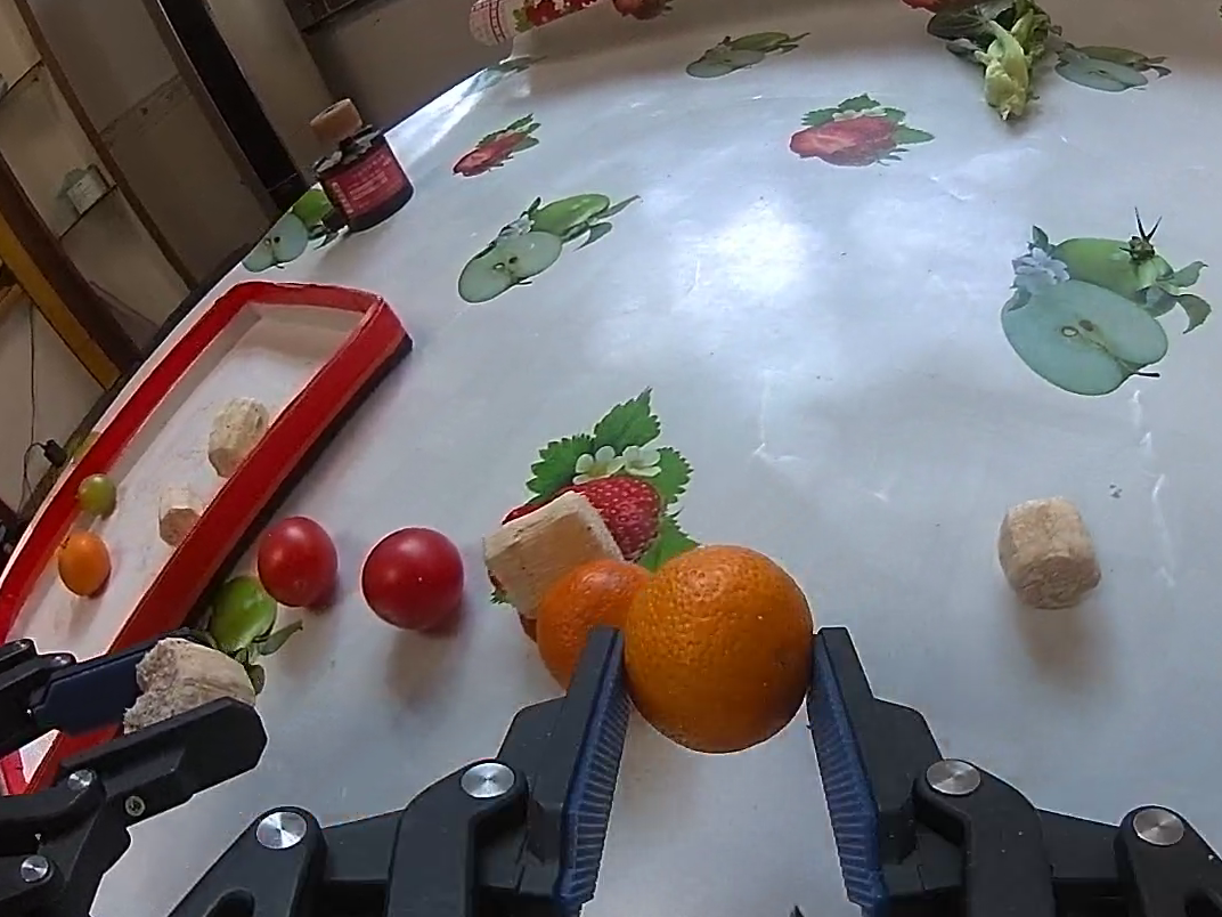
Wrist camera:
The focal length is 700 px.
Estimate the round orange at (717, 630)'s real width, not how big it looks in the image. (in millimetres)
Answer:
Around 30 millimetres, I'd say.
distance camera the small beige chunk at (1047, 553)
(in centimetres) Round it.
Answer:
Depth: 15 centimetres.
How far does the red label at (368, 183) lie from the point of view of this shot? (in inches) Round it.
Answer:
Maybe 17 inches.
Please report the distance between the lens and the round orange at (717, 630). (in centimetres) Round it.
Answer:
The camera is 11 centimetres from the round orange at (717, 630).
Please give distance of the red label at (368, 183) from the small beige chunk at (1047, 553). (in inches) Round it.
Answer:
I'd say 19 inches.
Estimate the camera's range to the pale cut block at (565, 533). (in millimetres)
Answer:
Somewhere near 183 millimetres.
